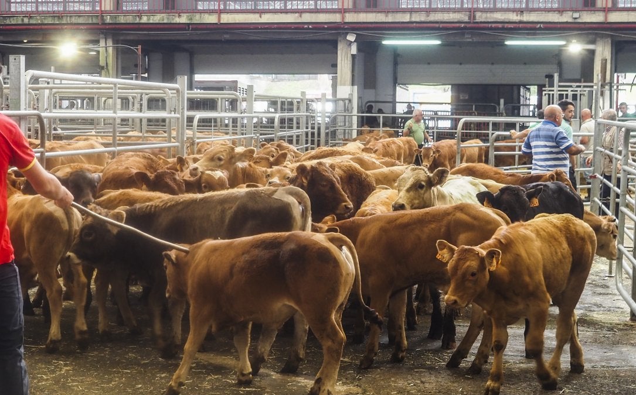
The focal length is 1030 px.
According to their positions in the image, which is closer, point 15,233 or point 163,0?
point 15,233

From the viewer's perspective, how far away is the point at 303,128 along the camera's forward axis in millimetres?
19992

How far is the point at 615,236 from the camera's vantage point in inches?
374

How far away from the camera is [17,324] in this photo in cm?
464

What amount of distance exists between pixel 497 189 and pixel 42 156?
203 inches

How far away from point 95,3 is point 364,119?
385 inches

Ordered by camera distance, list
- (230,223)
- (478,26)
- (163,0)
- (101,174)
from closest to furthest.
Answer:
(230,223), (101,174), (478,26), (163,0)

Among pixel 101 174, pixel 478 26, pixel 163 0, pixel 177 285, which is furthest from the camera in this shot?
pixel 163 0

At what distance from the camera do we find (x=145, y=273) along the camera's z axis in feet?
25.3

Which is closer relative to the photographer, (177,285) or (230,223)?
(177,285)

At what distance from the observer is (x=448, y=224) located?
7.45 m

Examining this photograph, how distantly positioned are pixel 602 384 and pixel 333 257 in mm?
2127

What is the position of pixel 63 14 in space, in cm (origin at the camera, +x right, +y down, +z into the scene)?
(-749, -539, 3017)

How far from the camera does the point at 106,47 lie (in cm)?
3026

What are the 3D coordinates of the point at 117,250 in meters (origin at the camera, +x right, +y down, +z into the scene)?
(-1.49, 0.39, 7.60)

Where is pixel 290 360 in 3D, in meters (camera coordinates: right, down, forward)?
(-0.18, 1.09, 6.90)

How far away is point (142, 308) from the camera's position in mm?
8851

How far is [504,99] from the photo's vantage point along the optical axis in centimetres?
3477

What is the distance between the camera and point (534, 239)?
263 inches

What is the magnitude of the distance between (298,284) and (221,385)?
3.15 ft

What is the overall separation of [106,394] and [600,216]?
573cm

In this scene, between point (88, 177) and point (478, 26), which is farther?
point (478, 26)

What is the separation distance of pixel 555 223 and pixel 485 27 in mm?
22407
